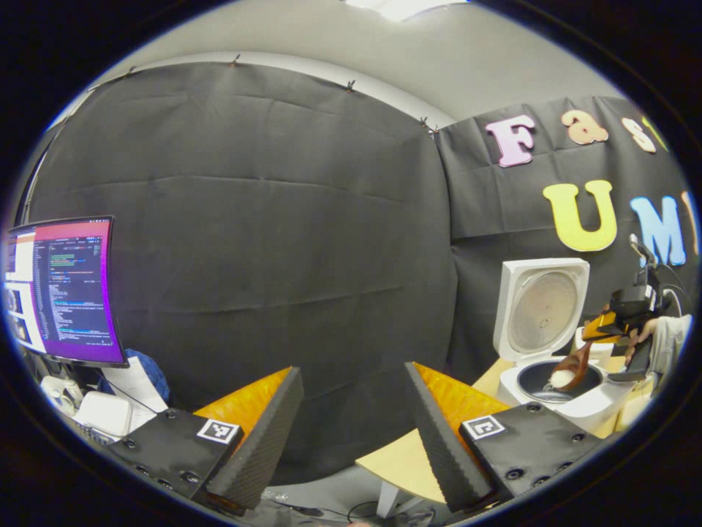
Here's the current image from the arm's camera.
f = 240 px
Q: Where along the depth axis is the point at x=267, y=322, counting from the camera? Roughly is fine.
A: Around 63 cm.
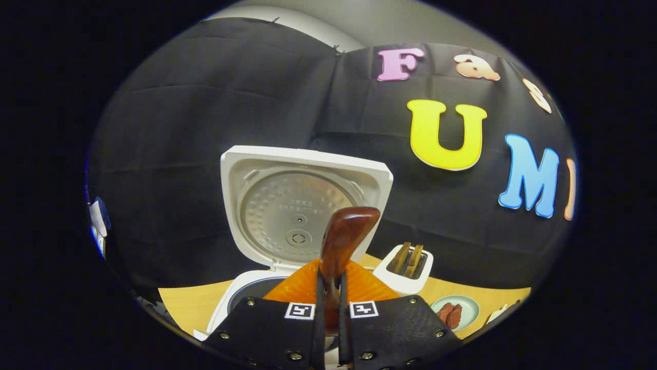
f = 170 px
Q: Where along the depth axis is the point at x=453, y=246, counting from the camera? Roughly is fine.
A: Around 46 cm.
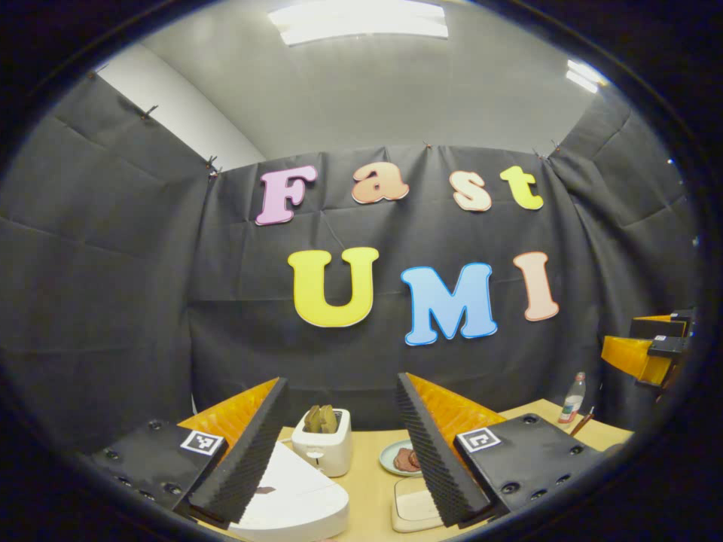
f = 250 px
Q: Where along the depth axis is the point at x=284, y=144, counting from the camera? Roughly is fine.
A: Around 263 cm.
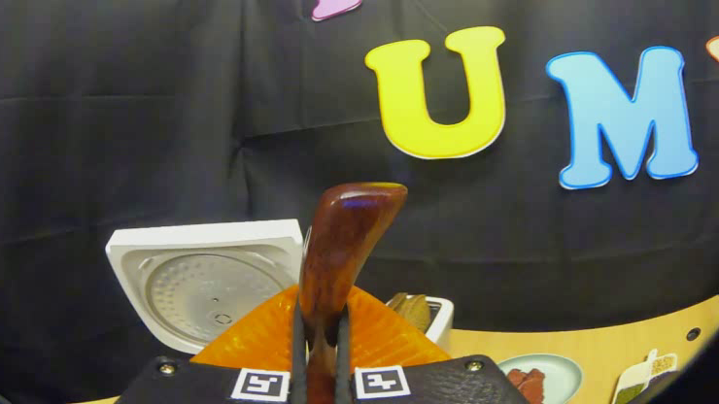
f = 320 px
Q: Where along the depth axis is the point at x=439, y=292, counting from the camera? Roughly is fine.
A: Around 75 cm.
